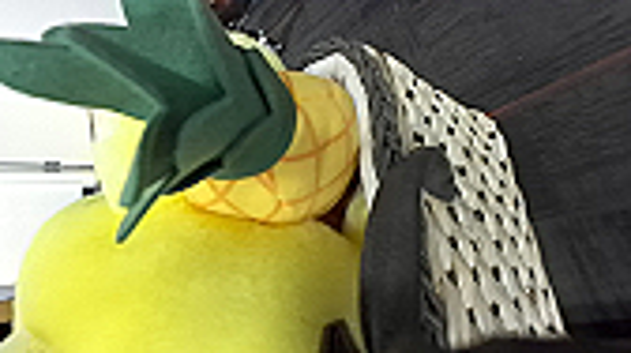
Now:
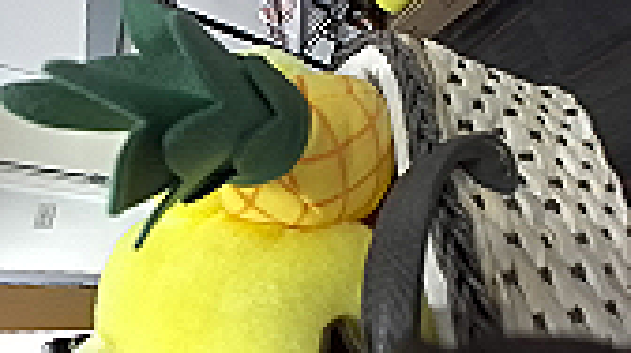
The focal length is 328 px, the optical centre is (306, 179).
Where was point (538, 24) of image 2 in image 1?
out of view
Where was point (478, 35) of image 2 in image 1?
out of view
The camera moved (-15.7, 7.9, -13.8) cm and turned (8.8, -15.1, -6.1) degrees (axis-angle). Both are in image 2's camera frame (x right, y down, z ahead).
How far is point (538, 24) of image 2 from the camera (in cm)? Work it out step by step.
Same point in image 1: out of view, so can't triangulate
Depth by eye: about 94.5 cm
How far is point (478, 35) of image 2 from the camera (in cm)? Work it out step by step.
Same point in image 1: out of view, so can't triangulate
Depth by eye: about 111.2 cm
